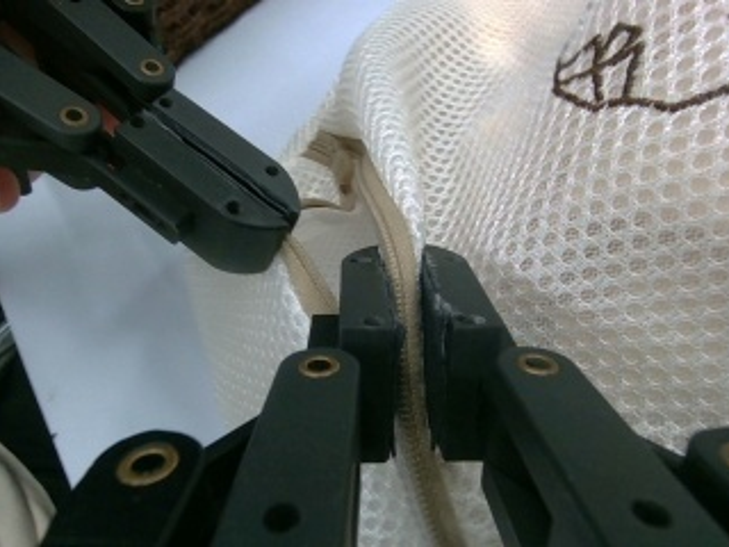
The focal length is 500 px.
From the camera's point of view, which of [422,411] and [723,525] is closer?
[723,525]

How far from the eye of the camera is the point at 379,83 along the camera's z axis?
6.18 inches

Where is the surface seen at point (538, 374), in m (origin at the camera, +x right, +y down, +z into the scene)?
(0.025, 0.014, 0.069)

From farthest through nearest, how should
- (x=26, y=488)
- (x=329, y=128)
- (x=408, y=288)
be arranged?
(x=26, y=488) > (x=329, y=128) > (x=408, y=288)

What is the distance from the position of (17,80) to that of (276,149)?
15.6 cm

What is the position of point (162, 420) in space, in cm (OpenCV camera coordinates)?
(-8.6, 6.3, 21.1)

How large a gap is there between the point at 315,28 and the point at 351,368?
0.900 feet

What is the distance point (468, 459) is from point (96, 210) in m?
0.279

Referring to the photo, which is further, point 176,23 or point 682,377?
point 176,23

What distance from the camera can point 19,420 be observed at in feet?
1.035

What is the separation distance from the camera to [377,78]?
0.159 m

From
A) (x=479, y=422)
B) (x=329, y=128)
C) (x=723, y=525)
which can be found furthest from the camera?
(x=329, y=128)

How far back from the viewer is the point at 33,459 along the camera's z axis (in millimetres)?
300

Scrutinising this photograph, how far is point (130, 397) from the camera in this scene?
0.729 ft

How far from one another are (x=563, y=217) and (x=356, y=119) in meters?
0.070

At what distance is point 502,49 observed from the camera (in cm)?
18.0

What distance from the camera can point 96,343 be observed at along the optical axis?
24.4 centimetres

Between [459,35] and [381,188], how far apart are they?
0.085 meters

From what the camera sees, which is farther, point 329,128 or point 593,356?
point 329,128

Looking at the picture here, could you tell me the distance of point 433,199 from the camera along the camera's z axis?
160 millimetres

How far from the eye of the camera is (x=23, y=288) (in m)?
0.283

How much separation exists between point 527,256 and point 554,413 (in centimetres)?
7.1

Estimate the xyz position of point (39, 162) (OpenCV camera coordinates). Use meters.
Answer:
(-0.077, -0.026, 0.118)
